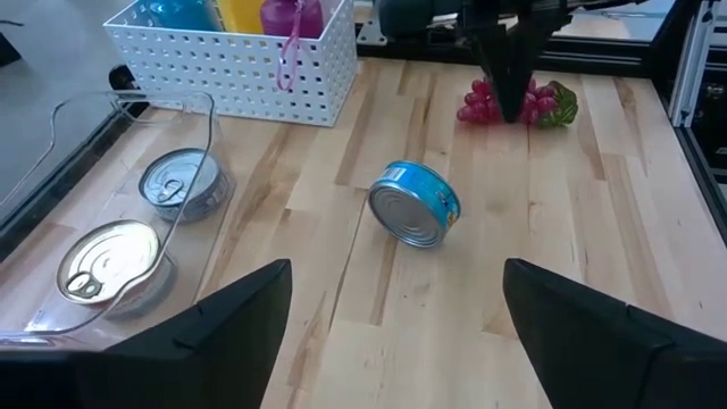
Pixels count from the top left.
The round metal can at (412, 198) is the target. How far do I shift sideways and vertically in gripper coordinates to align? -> Right: 0.028 metres and down: 0.044 metres.
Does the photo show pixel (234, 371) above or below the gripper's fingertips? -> Below.
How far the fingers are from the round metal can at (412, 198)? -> Roughly 0.209 metres.
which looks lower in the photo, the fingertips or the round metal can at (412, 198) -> The fingertips.
